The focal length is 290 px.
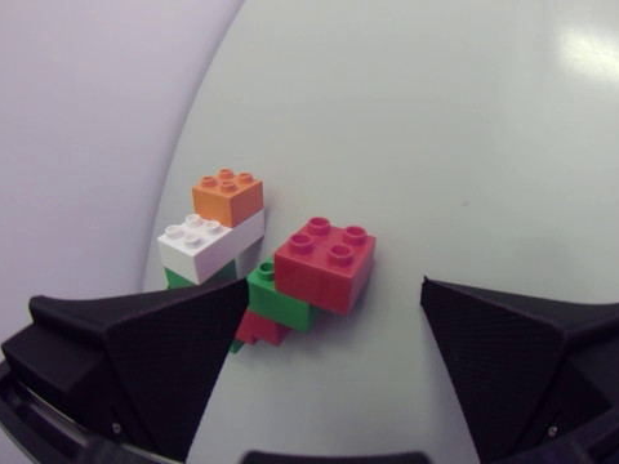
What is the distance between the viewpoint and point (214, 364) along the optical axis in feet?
0.283

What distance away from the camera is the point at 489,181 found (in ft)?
0.328

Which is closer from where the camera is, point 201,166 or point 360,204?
point 360,204

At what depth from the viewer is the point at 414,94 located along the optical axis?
12.7 cm

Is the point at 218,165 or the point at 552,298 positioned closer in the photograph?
the point at 552,298

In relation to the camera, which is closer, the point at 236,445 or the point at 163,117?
the point at 236,445

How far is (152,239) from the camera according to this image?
0.371 meters

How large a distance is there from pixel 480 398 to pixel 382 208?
0.307ft

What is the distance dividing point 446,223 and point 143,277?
0.446m

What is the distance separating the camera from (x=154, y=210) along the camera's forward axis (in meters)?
0.386

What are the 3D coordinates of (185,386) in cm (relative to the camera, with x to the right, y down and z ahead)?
(-3.5, 4.3, 6.9)

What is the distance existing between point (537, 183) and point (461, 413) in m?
0.098

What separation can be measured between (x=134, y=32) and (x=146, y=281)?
0.341 m

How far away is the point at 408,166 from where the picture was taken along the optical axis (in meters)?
0.127

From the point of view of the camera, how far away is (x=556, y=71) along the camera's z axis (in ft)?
0.252

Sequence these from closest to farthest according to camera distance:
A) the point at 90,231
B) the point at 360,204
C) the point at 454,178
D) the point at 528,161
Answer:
the point at 528,161 → the point at 454,178 → the point at 360,204 → the point at 90,231

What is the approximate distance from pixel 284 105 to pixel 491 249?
0.549ft

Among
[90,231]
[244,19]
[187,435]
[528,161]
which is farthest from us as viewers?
[90,231]

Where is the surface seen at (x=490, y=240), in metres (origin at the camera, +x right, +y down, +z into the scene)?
(0.070, 0.004, 0.098)

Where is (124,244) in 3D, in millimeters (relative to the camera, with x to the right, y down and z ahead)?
(-274, 23, 371)

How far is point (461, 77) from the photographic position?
0.110 meters

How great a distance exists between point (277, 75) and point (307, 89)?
47mm

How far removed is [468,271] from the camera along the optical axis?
0.103 metres
